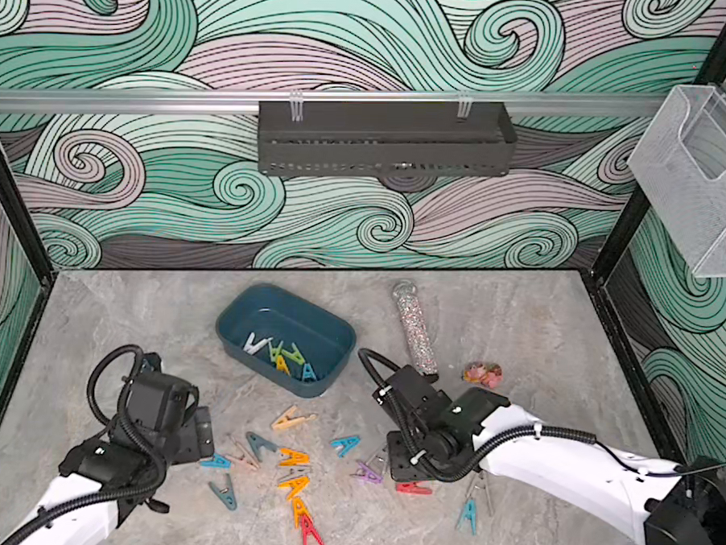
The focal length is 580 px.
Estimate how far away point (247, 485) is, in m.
0.93
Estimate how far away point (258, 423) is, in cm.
100.2
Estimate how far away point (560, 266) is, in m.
1.27
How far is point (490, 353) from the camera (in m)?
1.10
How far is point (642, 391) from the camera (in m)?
1.11
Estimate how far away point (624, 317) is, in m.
1.20
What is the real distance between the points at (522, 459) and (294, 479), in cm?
44.7
